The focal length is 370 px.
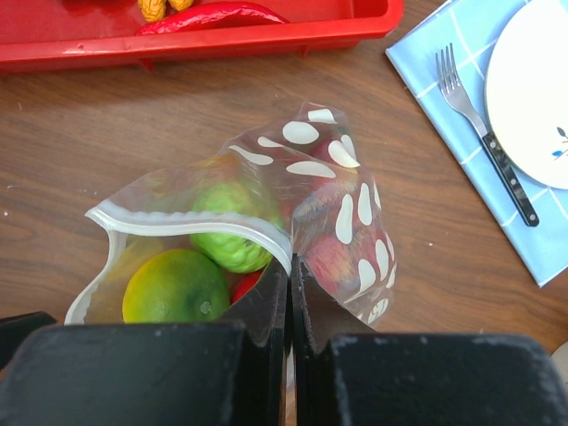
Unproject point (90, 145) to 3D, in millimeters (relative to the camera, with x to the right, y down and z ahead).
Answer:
(-188, -65, 356)

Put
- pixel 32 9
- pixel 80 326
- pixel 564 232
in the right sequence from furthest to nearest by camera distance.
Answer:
pixel 564 232 → pixel 32 9 → pixel 80 326

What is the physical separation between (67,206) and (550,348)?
0.548m

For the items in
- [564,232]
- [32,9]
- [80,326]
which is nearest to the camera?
[80,326]

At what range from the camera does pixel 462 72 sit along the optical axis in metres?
0.371

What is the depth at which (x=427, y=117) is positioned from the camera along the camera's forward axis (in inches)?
14.69

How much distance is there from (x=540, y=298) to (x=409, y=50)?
31.2 cm

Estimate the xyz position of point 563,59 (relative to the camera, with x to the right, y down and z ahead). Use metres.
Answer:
(0.293, -0.161, 0.373)

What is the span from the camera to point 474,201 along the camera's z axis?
38.7cm

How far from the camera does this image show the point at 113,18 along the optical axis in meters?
0.346

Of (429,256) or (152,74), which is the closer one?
(152,74)

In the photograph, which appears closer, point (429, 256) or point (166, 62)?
point (166, 62)

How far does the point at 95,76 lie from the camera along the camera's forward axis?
1.154ft

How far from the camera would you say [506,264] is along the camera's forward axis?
0.395 m

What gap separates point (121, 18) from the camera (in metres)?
0.346

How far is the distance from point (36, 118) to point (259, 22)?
0.230m

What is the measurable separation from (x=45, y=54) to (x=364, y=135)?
0.282 metres

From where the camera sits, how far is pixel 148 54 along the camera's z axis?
0.941 ft

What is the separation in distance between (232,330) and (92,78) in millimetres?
390

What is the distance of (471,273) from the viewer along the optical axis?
393 mm

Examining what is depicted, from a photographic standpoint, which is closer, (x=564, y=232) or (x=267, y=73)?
(x=267, y=73)

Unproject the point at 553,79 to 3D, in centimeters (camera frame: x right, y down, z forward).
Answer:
(28.4, -14.1, 37.3)

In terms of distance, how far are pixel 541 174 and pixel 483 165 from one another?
0.209ft
